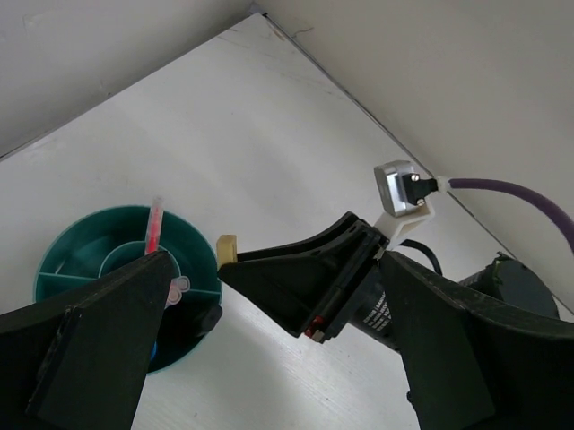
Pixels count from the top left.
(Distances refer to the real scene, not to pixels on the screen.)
The straight-line distance between the spot at 413,330 and the spot at 335,248 is 5.8in.
The straight-line distance between the spot at 219,101 and the spot at 16,301 is 14.2in.
The straight-line distance between the spot at 417,214 and the spot at 30,226 is 14.9in.
The spot at 417,214 appears at a camera distance of 10.5in.
